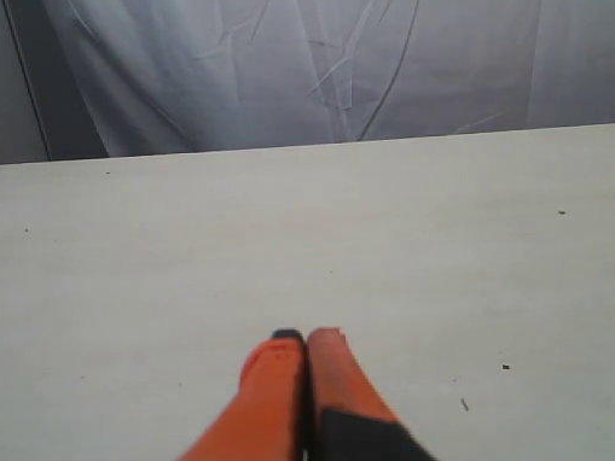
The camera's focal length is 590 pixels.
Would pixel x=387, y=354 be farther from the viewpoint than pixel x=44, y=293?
No.
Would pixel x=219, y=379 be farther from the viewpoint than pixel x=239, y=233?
No.
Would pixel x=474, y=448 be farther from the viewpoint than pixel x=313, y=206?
No.
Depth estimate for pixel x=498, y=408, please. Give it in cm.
35.3 cm.
